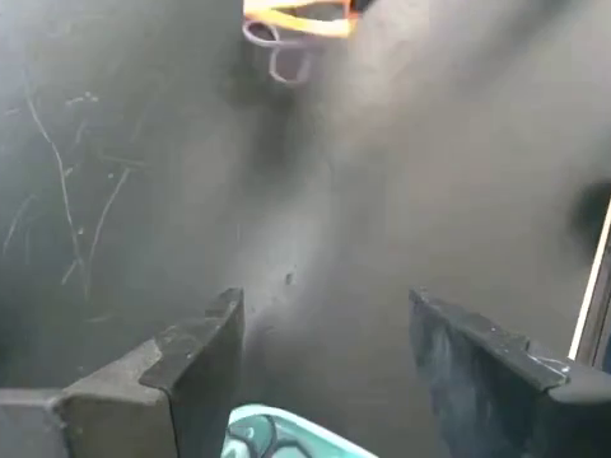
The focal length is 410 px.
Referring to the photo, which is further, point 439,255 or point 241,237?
point 439,255

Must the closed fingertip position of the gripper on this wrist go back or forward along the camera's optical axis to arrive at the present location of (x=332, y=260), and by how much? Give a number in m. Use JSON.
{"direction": "forward", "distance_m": 0.149}

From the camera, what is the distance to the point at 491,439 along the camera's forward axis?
0.071 m

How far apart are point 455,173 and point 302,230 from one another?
0.118 meters

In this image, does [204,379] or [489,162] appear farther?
[489,162]

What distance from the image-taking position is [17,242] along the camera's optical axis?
21.9cm

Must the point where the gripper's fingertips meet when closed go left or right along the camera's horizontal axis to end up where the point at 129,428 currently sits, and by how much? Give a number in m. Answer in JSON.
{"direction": "left", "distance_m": 0.026}

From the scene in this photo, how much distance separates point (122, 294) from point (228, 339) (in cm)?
16.5

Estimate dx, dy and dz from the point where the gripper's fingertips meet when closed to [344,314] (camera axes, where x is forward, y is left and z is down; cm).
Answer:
(14.5, -1.8, 3.3)

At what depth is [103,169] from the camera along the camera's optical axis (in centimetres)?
23.7

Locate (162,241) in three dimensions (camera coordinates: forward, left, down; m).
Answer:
(0.237, 0.084, 0.007)

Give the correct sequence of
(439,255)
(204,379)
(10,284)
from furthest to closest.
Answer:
(439,255)
(10,284)
(204,379)

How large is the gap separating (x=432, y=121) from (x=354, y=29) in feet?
0.278

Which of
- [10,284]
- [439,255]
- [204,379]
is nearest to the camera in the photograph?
[204,379]

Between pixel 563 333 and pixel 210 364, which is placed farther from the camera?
pixel 563 333

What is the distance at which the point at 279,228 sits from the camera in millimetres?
254

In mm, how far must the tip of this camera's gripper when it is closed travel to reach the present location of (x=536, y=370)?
54

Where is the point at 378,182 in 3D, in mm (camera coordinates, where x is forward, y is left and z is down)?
(276, -48, -31)

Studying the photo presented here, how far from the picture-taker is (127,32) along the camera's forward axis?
0.256 metres

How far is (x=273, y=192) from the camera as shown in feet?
0.845

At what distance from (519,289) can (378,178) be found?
12.4 centimetres

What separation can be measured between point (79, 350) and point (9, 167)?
0.111m

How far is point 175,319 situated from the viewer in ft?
0.758

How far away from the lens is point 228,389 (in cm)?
9.0

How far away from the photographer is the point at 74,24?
249mm

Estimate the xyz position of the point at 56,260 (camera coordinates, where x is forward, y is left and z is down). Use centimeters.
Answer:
(22.2, 13.8, 1.7)

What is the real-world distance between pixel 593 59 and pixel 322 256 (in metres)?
0.282
